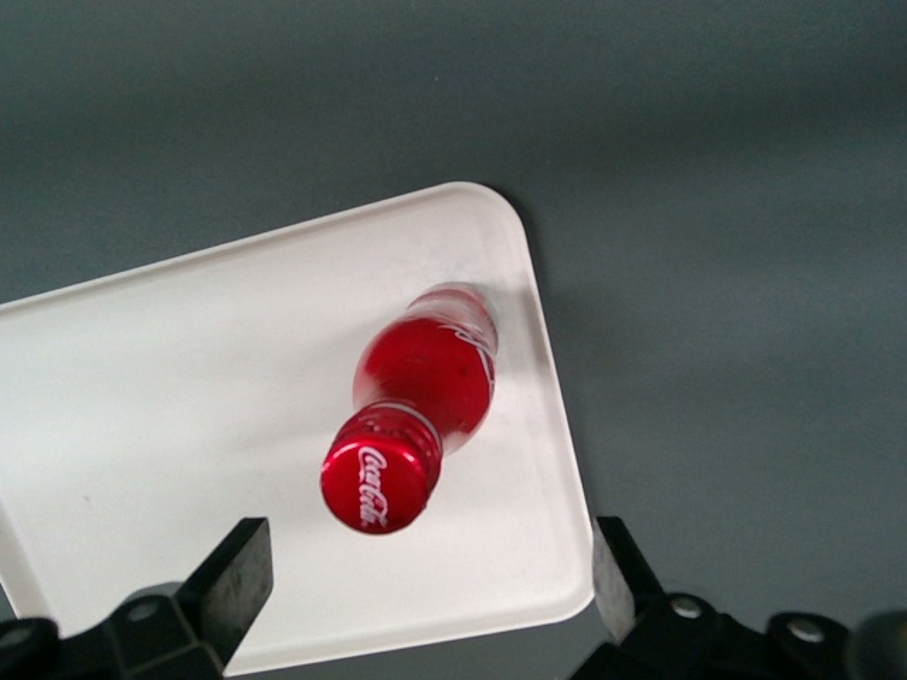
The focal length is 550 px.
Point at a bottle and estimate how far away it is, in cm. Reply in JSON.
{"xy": [423, 383], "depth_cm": 16.7}
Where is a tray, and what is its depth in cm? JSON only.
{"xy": [175, 390], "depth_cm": 32.5}
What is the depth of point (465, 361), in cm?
18.7
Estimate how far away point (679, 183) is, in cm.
28.3
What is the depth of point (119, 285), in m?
0.313
